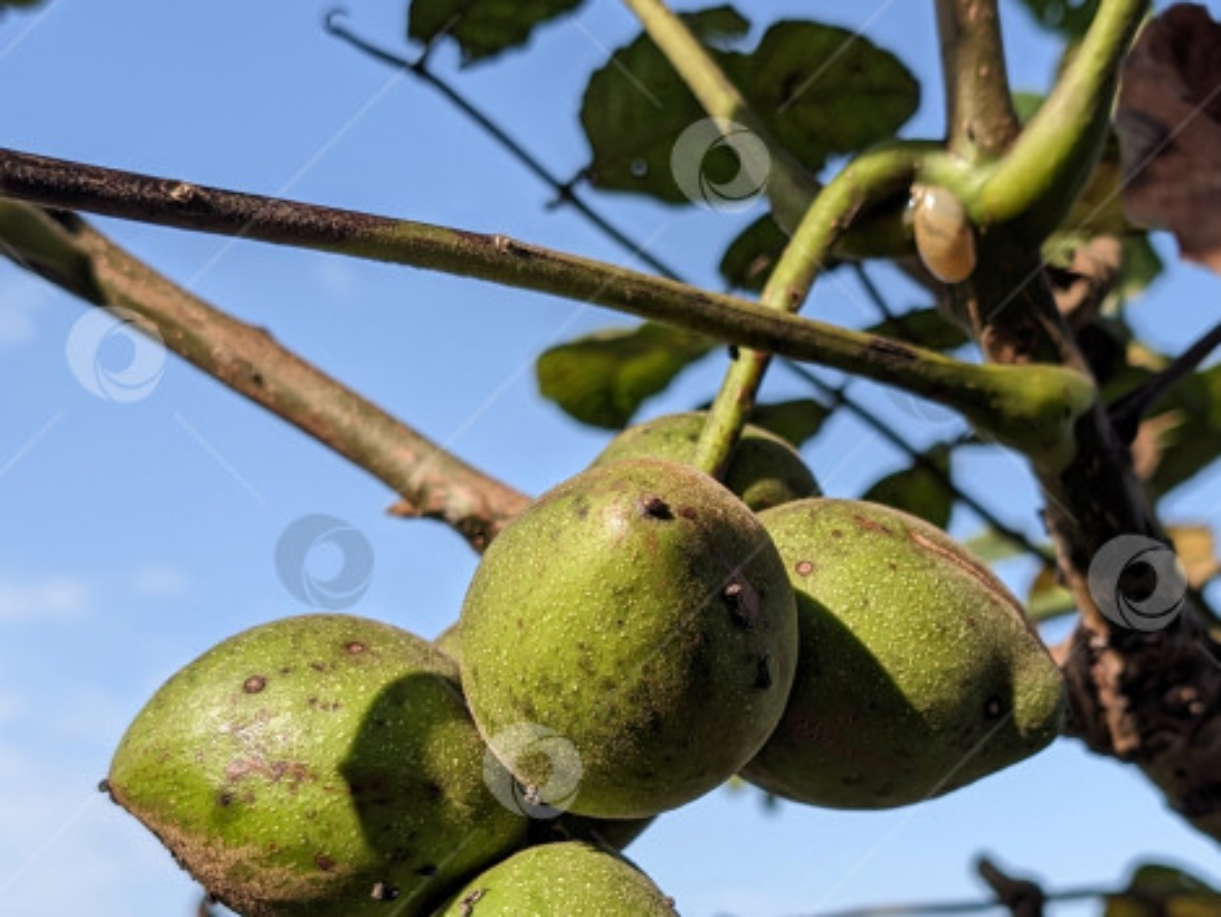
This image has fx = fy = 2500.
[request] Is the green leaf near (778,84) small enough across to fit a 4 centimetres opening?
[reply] Yep
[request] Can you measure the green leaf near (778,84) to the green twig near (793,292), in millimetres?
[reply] roughly 98 millimetres
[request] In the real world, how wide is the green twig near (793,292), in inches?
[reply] That'd be about 0.2 inches.
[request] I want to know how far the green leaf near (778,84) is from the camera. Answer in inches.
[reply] About 14.9 inches from the camera.
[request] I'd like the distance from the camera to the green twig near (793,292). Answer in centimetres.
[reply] That's 29.0 centimetres.
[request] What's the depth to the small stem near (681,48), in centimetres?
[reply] Its depth is about 33.2 centimetres.
